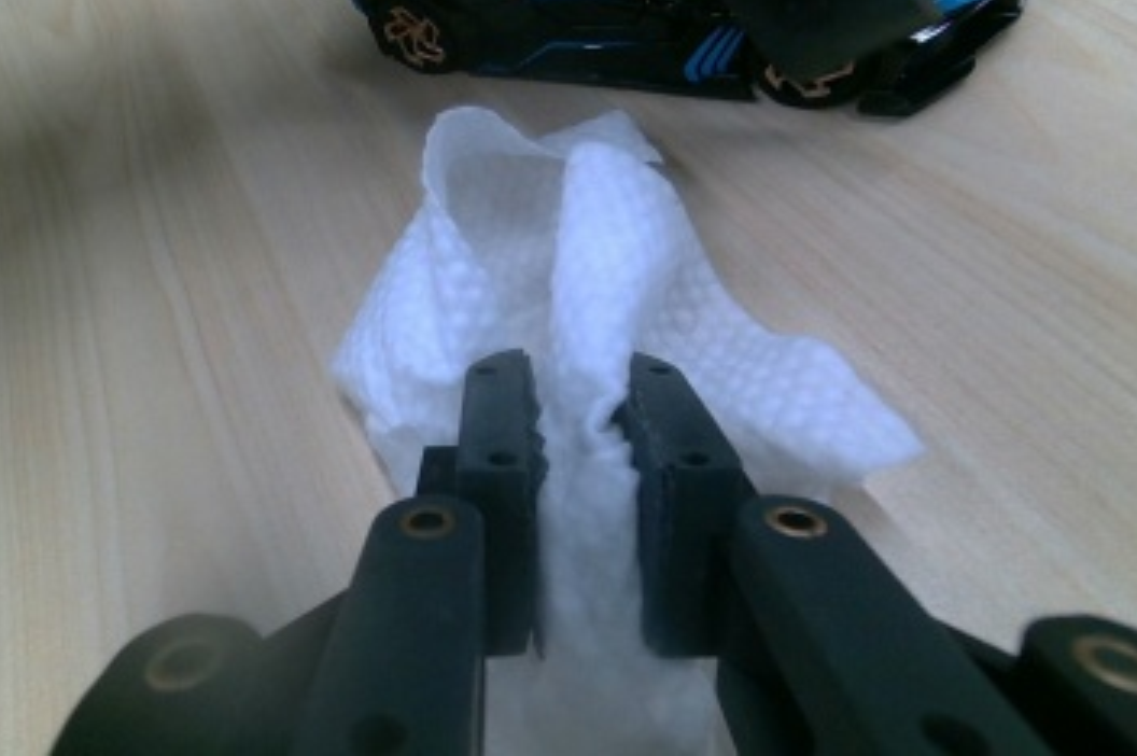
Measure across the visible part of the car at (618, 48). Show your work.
Actual size ≈ 13.3 cm
Edge pixels: (379, 48), (980, 48)
Apparent size = 980 - 379 = 601 px
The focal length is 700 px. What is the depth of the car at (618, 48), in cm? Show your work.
Depth = focal length * actual size / apparent size = 700 * 13.3 / 601 = 15.5 cm
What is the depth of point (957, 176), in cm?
12.4
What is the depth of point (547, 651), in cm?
8.0
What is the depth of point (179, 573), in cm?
12.5
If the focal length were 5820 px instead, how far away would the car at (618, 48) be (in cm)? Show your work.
Depth = focal length * actual size / apparent size = 5820 * 13.3 / 601 = 128.8 cm
